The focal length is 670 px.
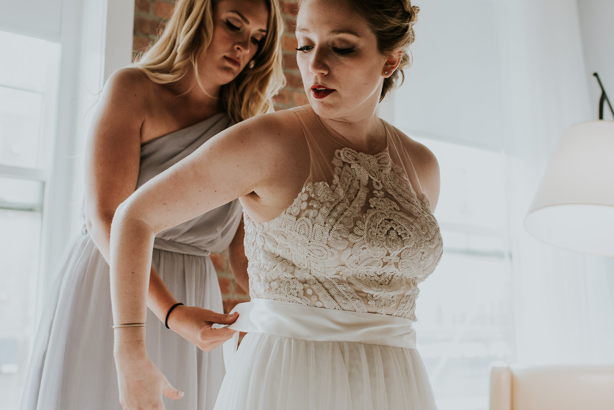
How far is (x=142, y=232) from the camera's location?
1.12m

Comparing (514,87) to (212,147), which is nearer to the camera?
(212,147)

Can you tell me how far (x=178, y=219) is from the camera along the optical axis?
1.16 metres

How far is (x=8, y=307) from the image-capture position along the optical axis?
97.0 inches

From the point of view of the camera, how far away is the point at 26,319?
2487 mm

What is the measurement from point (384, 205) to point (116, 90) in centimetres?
71

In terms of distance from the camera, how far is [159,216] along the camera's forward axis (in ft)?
3.73

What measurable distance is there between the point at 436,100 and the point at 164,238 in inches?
102

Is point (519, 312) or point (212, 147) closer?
point (212, 147)

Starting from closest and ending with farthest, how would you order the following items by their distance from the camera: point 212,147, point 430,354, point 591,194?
1. point 212,147
2. point 591,194
3. point 430,354

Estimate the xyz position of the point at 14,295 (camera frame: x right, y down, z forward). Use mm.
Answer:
(-1064, 327, 2483)

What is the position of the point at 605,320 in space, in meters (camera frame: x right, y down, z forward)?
(1.79, 0.70, 4.02)

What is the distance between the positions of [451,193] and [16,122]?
2.32 m

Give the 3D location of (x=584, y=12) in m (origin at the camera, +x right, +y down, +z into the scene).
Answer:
(1.91, -1.33, 4.52)

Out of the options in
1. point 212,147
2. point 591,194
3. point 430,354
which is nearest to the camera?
point 212,147

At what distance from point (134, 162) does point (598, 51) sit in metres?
3.85

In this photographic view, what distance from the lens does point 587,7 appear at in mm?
4497

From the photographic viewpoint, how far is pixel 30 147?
2.58 m

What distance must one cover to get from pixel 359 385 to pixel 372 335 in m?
0.09

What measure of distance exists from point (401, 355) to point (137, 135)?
2.53 ft

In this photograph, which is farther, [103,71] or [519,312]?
[519,312]

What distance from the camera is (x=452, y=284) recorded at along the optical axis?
3.67 meters

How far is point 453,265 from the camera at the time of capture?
3.71 meters
